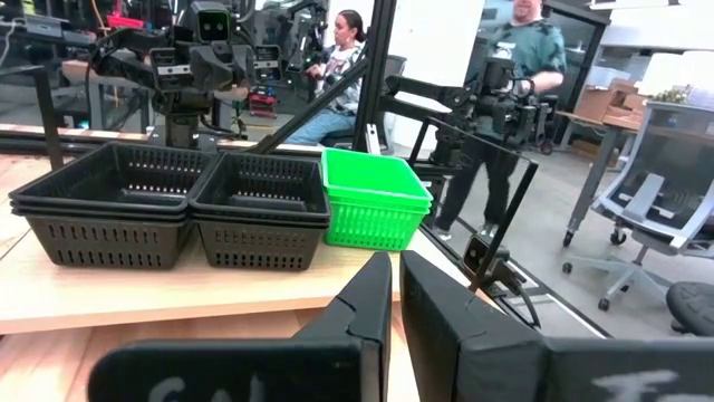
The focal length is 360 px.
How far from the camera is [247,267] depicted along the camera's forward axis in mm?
337

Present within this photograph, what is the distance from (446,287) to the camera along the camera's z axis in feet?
0.258

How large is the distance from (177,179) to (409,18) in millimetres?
2456

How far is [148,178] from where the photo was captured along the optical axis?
40.6cm

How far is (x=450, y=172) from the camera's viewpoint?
0.956 meters

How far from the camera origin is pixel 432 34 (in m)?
2.484

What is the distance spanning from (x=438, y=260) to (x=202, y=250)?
249 mm

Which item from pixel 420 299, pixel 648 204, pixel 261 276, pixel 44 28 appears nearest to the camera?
pixel 420 299

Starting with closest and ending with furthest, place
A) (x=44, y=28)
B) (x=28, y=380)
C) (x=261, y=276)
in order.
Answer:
(x=28, y=380) < (x=261, y=276) < (x=44, y=28)

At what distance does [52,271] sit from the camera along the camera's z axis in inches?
11.28

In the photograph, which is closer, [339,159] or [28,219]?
[28,219]

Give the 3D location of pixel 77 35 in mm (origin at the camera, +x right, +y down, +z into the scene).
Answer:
(-2543, -1526, 3213)

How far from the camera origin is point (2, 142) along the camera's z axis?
0.592 m

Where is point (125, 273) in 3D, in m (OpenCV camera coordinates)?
(-0.198, 0.057, 0.302)

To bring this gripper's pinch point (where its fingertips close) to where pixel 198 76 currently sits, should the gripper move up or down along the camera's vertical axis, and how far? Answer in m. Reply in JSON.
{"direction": "up", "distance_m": 0.202}

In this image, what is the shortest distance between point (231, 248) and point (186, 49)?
13.89 inches

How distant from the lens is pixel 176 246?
1.010ft

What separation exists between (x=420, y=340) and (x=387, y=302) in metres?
0.015

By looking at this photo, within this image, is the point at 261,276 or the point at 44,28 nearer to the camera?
the point at 261,276

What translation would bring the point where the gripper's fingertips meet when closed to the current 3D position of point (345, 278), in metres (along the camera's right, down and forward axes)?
(-0.025, 0.052, 0.242)

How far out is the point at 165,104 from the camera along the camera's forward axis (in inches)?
24.10

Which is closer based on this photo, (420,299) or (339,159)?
(420,299)

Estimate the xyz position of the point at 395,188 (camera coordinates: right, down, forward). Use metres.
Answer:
(0.047, -0.022, 0.479)

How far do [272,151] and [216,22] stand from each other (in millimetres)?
269

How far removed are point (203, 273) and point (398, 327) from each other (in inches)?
7.42

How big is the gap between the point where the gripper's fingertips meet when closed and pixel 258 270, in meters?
0.256

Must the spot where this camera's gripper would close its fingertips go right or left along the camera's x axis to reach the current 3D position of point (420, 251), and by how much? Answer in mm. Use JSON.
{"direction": "right", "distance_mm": 59}
